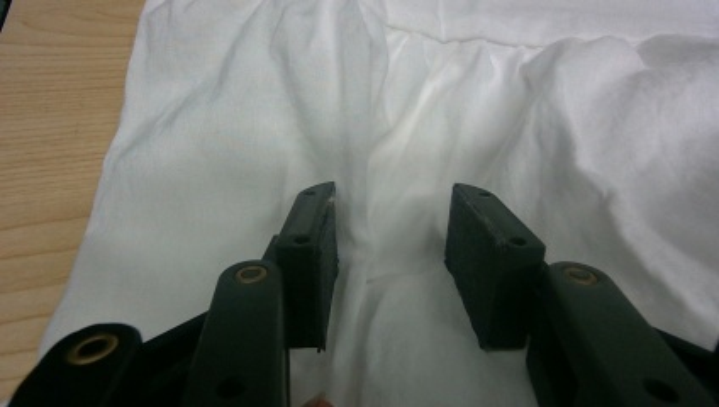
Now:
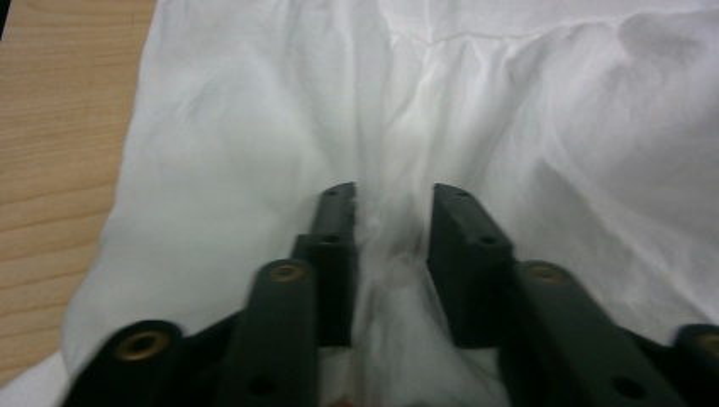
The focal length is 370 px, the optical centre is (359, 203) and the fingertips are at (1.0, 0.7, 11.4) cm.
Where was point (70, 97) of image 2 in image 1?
[59, 120]
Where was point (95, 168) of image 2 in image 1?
[81, 198]
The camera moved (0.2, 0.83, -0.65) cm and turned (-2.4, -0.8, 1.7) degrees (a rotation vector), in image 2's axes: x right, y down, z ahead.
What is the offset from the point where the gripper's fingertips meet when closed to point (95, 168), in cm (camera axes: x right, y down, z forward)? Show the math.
In image 1: (81, 198)
Lens distortion: small
Corrected for the turn = (81, 198) rotated by (2.4, 0.8, -1.7) degrees = (88, 191)
Shift in y = 191 − 168 = 23 px
Pixels from centre = 191 − 203 = -12 px
Depth = (focal length × move down − pixels from centre × move ahead) / shift = (370 × 0.83 − (-12) × (-0.65)) / 23 = (307.1 − 7.8) / 23 = 299.3 / 23 = 13.0 cm
Right of the camera = (x − centre x) × depth / focal length = (95 − 359) × 13.0 / 370 = -9.3 cm
Down from the camera = (y − centre y) × depth / focal length = (168 − 203) × 13.0 / 370 = -1.2 cm
From the fingertips = (right, down, depth) − fingertips = (-9.3, -1.2, 13.0) − (1.0, 0.7, 11.4) = (-10.3, -1.9, 1.6) cm
Is that point where the fingertips would close? no
